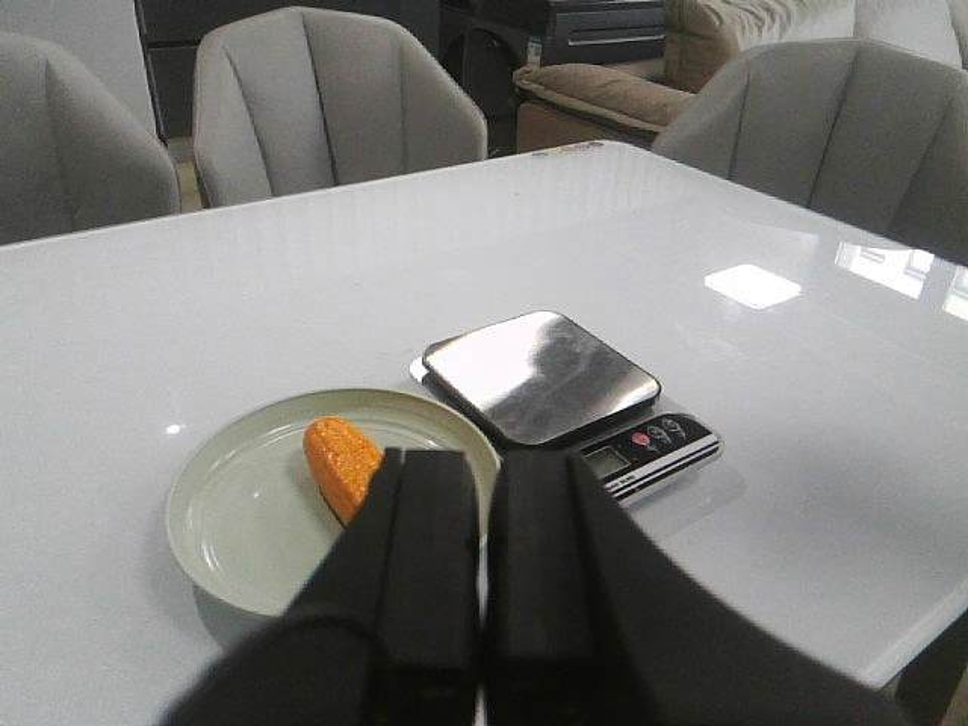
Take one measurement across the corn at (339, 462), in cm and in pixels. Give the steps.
Physical size ~ 4.0 cm
Opposite edges: (318, 484), (366, 436)
Size in pixels = sqrt((366 - 318)**2 + (484 - 436)**2) = 68 px
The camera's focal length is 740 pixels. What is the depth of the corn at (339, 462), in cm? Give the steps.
Distance = focal length * physical size / size in pixels = 740 * 4.0 / 68 = 43.5 cm
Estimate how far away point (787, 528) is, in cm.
47.4
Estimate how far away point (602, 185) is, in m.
1.014
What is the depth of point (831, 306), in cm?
73.6
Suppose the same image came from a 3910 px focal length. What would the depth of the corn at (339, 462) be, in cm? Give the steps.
Distance = focal length * physical size / size in pixels = 3910 * 4.0 / 68 = 230.0 cm
